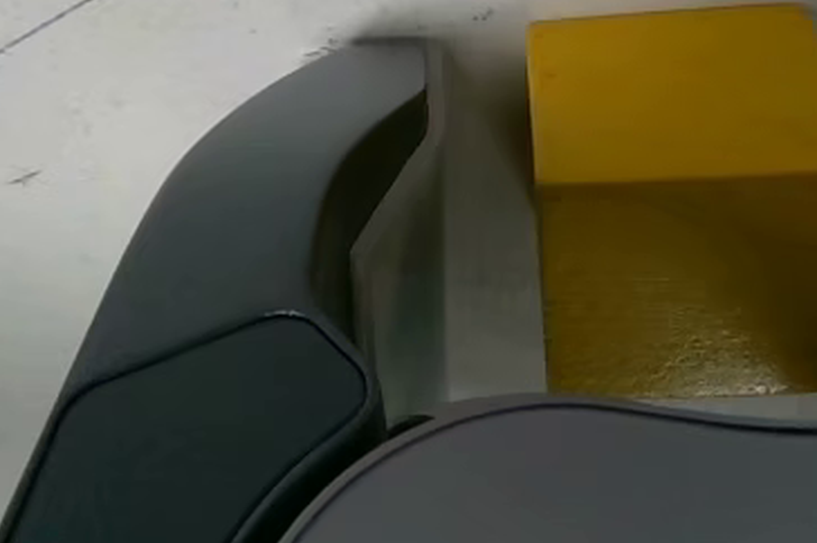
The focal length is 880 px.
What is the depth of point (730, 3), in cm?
12.8
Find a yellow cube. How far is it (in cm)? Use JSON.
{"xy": [705, 200], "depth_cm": 9.9}
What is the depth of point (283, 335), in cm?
7.6
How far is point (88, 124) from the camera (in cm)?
14.6
